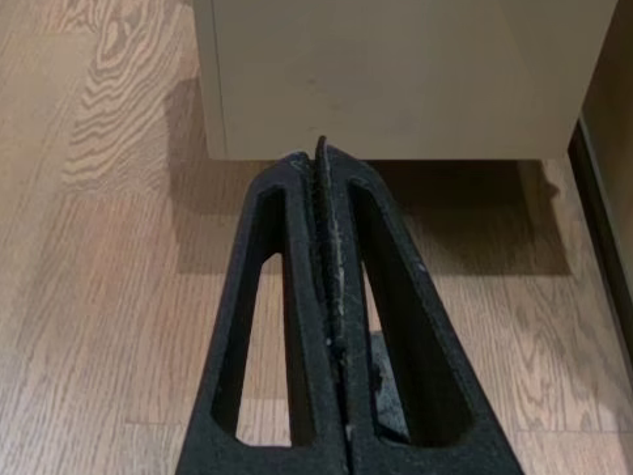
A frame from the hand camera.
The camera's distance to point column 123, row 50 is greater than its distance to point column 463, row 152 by 26.7 cm.
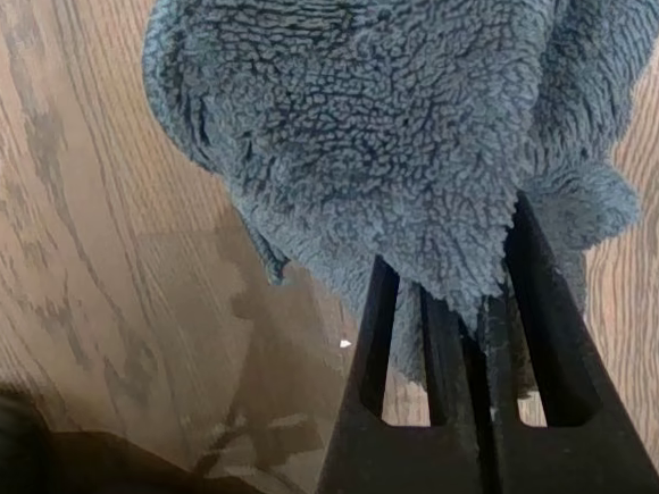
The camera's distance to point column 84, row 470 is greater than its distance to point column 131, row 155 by 10.9 cm.
